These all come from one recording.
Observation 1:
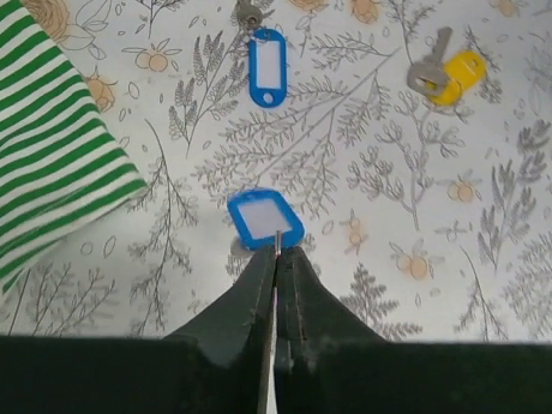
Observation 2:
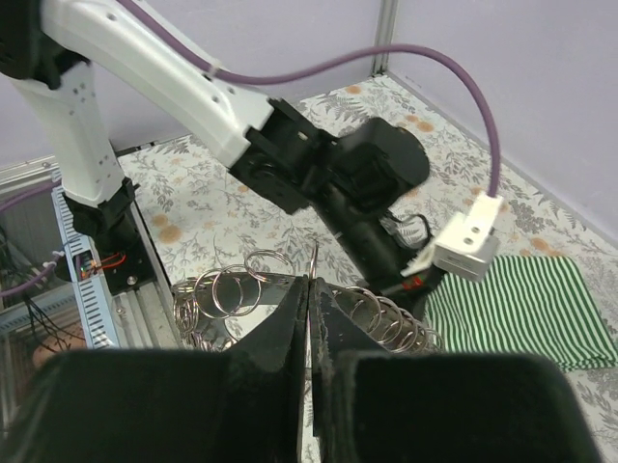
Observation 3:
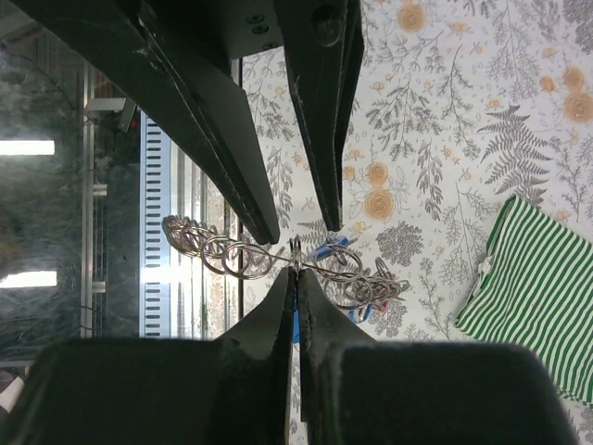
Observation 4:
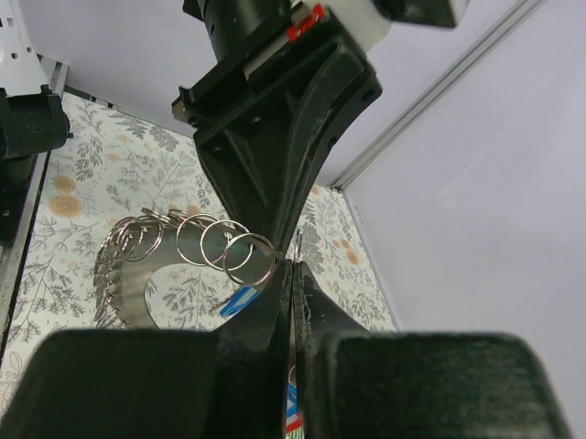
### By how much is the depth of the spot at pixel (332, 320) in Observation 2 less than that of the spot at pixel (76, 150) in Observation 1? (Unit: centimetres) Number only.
13.2

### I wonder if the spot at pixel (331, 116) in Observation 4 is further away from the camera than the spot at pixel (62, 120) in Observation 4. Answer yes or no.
no

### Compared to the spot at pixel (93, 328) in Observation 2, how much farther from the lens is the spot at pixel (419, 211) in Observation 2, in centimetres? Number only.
16.1

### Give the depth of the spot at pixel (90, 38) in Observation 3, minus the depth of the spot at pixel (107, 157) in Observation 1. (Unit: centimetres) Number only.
-14.3

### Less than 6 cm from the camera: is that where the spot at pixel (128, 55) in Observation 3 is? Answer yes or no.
no

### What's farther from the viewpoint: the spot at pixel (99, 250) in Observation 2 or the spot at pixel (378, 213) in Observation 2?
spot at pixel (99, 250) in Observation 2

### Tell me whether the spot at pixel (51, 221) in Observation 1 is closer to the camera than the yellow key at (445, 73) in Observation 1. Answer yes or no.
yes

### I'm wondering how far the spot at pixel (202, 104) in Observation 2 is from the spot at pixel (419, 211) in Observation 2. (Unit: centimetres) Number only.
49.8

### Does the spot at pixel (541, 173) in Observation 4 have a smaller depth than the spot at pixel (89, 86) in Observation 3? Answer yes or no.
no

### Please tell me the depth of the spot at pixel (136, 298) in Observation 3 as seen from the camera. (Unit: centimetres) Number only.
47.0

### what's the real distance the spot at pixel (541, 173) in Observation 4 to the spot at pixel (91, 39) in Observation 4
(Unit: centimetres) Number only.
86.6

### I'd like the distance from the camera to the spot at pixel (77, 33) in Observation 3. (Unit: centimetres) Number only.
8.4

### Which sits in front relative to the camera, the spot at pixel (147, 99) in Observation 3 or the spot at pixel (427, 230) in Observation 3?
spot at pixel (147, 99) in Observation 3

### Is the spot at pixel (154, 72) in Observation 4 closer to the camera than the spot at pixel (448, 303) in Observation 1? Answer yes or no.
no

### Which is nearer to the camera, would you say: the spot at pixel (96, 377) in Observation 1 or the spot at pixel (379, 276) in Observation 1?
spot at pixel (96, 377) in Observation 1

